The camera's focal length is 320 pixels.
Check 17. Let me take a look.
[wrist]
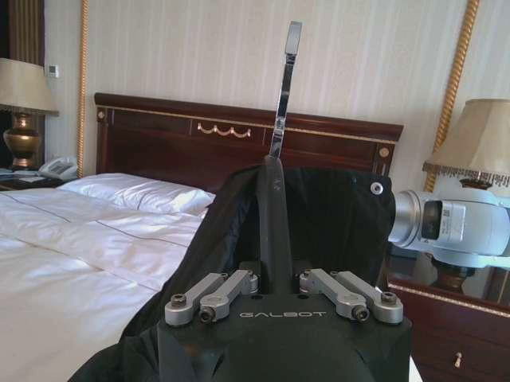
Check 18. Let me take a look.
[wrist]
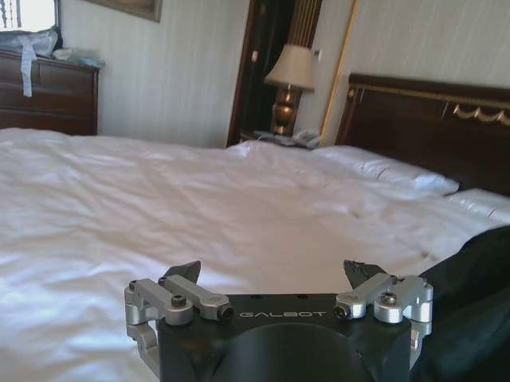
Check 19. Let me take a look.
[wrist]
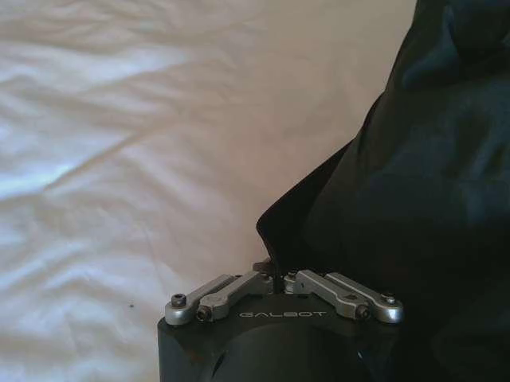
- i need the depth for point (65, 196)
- It's roughly 26 centimetres from the lens.
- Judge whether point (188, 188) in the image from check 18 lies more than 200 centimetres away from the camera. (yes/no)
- No
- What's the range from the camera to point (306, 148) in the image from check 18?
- 238 centimetres.
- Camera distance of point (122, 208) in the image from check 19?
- 26 centimetres from the camera.
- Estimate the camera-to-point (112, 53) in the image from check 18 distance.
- It's roughly 296 centimetres from the lens.
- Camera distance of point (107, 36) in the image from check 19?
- About 39 centimetres.
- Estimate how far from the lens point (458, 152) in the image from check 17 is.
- About 128 centimetres.
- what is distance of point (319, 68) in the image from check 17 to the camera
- Looks like 171 centimetres.
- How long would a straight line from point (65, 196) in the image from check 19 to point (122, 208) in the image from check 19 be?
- Straight line: 5 centimetres.
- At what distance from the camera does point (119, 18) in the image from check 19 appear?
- The depth is 41 centimetres.
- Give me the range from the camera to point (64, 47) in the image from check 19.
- Around 37 centimetres.
